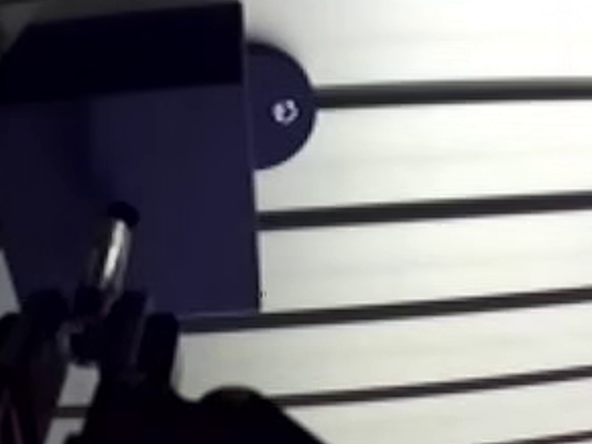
### Of the spot at pixel [11, 106] and the spot at pixel [369, 155], which is a longer way from the camera?
The spot at pixel [369, 155]

### Work out how far the spot at pixel [527, 371] is from the camera's viewpoint. Round it.
About 0.36 metres

### Could you work out the distance between the spot at pixel [214, 202] and the spot at pixel [369, 155]? Round it.
About 0.09 metres

### Quick one: the spot at pixel [214, 202] nearer the lens than the spot at pixel [198, 330]? Yes or no?
Yes

### what is distance between the spot at pixel [184, 149] and the spot at pixel [198, 330]
Round it.
About 0.14 metres

### What's the z-distance of the spot at pixel [184, 149] from the camera? Round it.
About 0.20 metres

### More than 0.6 metres between the camera and the spot at pixel [320, 422]? Yes or no?
No

